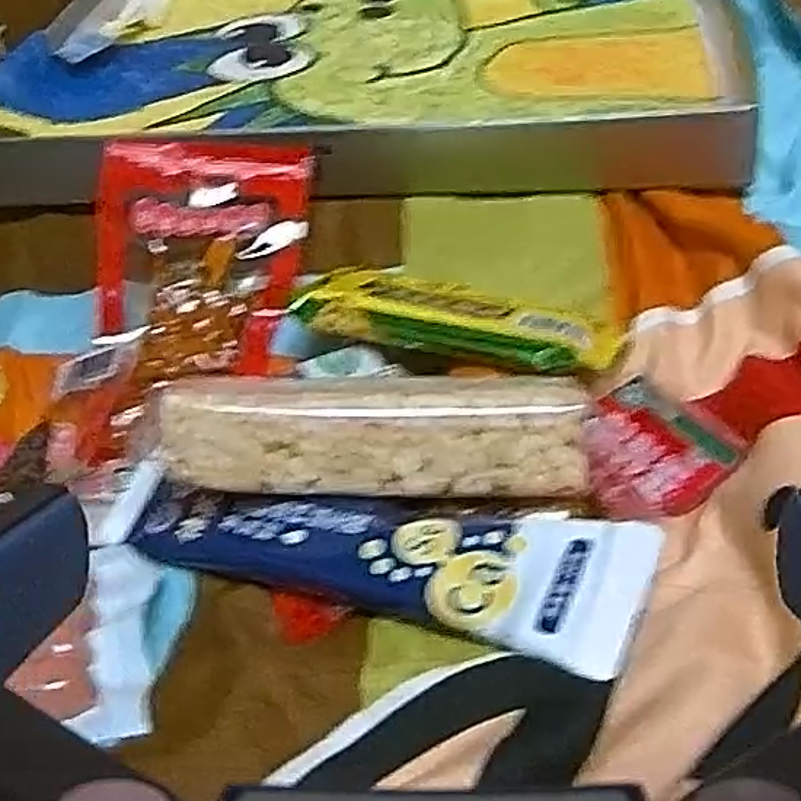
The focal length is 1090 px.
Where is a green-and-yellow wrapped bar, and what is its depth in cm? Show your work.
Position in the image: (455, 324)
Edges: (307, 292), (616, 355)
Size in the image = √((616 − 307)² + (355 − 292)²) = 315 px
True size ≈ 10.6 cm
Depth = focal length × true size / size in the image = 1090 × 10.6 / 315 = 36.7 cm
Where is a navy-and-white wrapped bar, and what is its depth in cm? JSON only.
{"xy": [411, 557], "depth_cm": 27.7}
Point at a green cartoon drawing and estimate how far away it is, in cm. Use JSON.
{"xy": [386, 60], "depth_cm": 54.6}
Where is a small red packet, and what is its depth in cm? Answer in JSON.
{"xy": [659, 447], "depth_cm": 33.5}
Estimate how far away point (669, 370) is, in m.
0.37
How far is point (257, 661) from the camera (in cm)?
27.5
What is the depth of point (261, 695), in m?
0.26
